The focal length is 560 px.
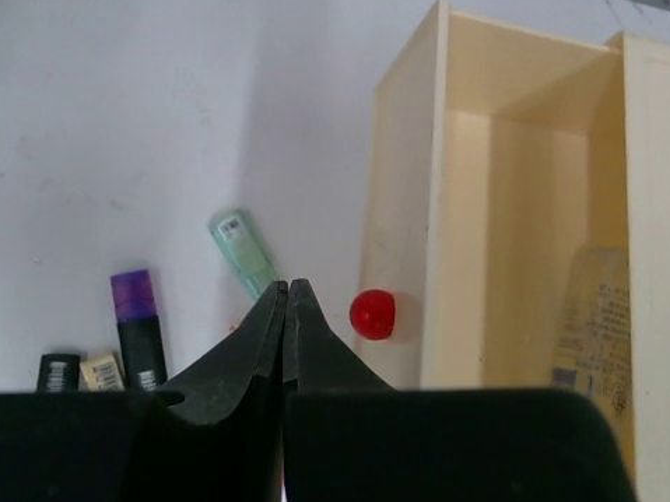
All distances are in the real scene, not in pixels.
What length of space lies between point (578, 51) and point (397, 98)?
7.3 cm

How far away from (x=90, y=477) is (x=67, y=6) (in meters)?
0.453

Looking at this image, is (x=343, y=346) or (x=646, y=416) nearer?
(x=343, y=346)

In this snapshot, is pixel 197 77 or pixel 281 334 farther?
pixel 197 77

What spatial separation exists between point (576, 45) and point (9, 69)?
1.206ft

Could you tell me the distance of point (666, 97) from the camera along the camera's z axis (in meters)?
0.212

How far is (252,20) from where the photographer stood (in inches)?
16.97

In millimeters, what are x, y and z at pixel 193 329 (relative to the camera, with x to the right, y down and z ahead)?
(-98, 54, 381)

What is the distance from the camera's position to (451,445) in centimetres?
3.3

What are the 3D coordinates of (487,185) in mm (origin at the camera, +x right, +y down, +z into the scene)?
(72, -31, 266)

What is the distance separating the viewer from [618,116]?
0.722 ft

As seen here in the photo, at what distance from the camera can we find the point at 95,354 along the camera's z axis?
1.188ft

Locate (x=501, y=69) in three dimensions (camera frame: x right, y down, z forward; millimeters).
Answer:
(71, -77, 234)

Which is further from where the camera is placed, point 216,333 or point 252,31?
point 252,31

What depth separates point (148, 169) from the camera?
39.1cm

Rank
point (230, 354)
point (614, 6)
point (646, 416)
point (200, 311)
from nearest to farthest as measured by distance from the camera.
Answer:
point (230, 354)
point (646, 416)
point (200, 311)
point (614, 6)

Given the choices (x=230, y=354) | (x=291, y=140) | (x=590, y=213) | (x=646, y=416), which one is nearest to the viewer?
(x=230, y=354)

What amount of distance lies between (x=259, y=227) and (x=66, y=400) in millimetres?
374

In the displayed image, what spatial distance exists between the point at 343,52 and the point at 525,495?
0.452 m

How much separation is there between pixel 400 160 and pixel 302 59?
255 millimetres

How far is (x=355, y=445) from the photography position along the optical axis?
33mm

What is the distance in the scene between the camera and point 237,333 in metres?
0.106

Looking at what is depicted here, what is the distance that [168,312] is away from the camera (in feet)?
1.242
